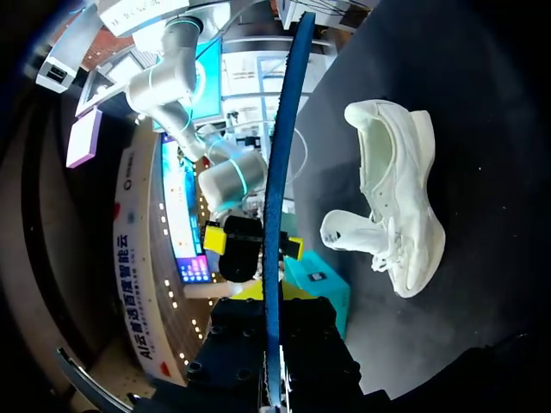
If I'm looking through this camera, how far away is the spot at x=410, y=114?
165 mm
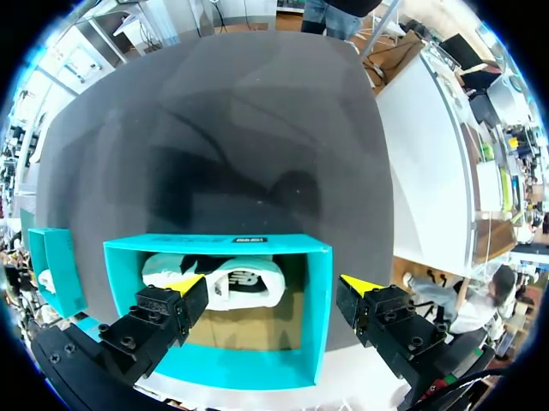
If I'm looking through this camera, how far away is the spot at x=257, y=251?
220 mm
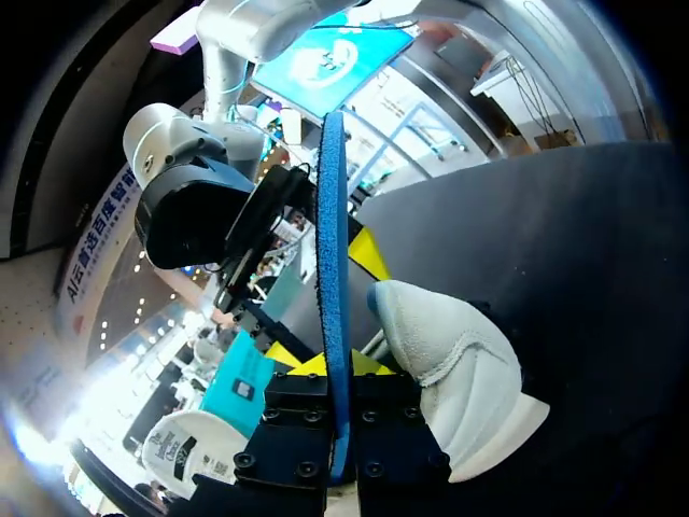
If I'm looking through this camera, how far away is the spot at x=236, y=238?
155 mm
